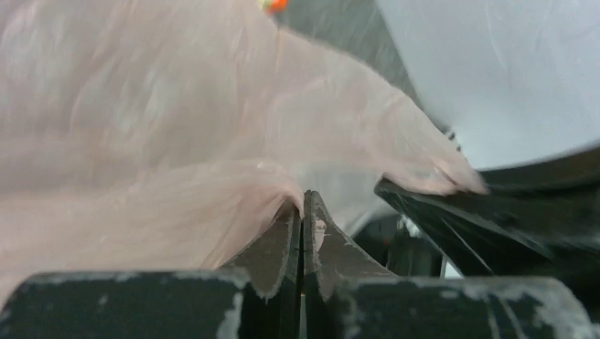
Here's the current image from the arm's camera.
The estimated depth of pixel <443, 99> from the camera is 69 cm.
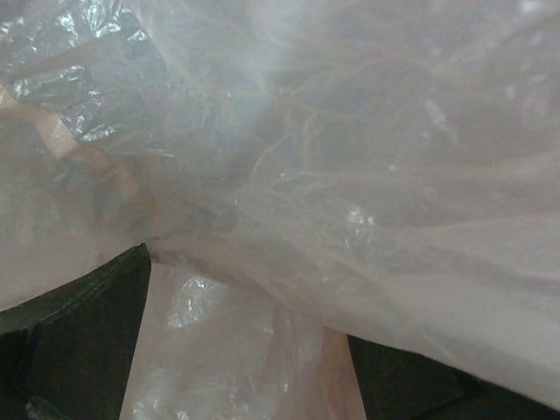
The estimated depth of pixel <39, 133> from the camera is 13 cm.
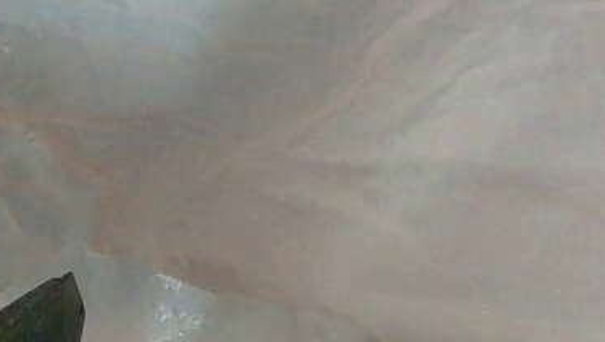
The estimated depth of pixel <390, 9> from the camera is 18 cm.
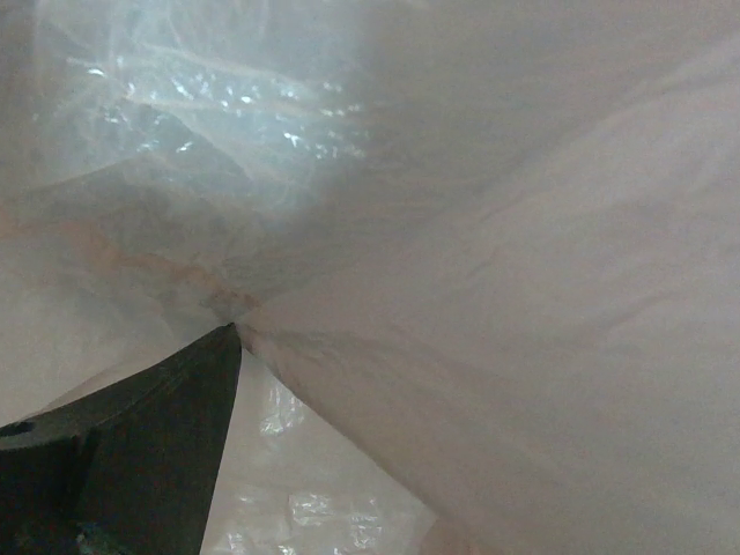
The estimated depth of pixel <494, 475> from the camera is 16 cm.
